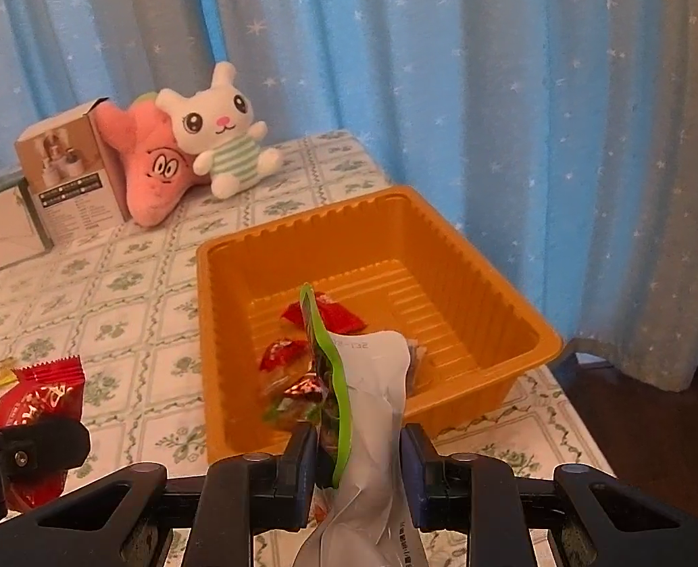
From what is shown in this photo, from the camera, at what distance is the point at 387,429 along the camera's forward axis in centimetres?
13.3

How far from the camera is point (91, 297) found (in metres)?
0.554

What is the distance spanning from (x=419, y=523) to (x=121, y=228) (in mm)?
721

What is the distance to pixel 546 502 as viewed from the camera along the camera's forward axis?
0.264 feet

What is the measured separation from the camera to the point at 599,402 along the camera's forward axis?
47.48 inches

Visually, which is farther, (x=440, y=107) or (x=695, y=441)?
(x=695, y=441)

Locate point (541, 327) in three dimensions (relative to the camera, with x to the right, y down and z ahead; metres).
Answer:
(0.117, 0.026, 0.293)

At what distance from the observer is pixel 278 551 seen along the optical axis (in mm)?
267

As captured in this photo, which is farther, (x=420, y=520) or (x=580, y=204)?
(x=580, y=204)

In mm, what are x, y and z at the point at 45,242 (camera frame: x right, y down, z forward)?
(-476, -70, 693)

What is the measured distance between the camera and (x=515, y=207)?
3.187ft

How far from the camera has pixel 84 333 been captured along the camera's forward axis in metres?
0.497

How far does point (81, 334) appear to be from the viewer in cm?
49.6

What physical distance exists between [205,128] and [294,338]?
1.237 ft

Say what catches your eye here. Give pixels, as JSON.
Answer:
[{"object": "tray", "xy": [238, 334]}]

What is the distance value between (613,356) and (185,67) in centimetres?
123.4

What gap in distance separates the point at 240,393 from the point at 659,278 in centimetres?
106.8

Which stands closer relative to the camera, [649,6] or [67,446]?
[67,446]
